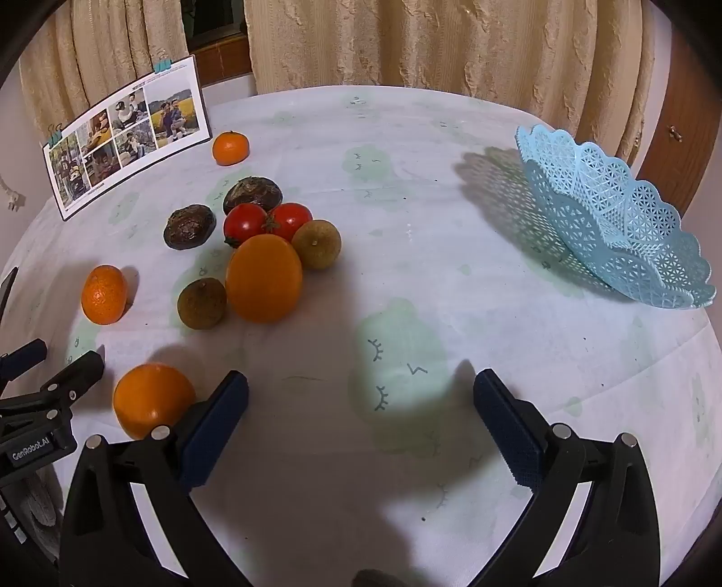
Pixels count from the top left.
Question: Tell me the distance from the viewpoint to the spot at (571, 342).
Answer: 12.1 centimetres

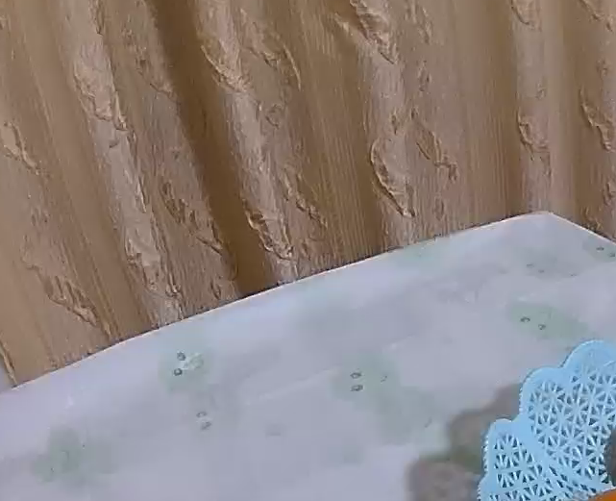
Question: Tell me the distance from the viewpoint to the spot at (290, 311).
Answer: 47.8 centimetres

